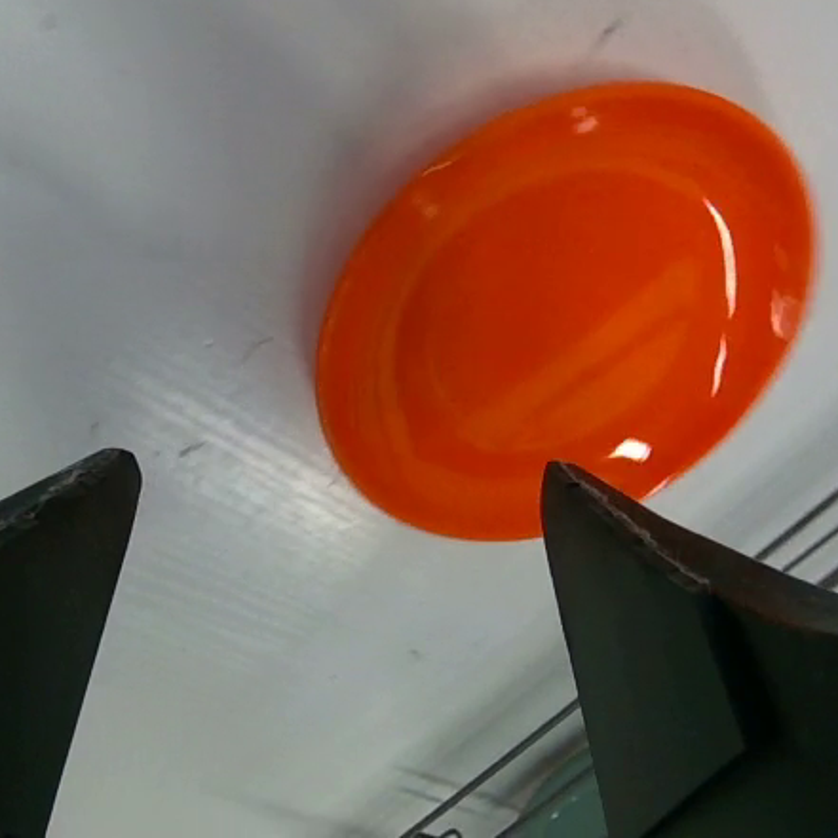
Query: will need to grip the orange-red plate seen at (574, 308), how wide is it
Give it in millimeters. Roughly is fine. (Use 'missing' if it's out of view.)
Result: approx. 156mm
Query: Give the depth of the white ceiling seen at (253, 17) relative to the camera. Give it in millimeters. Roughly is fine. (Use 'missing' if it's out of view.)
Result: missing
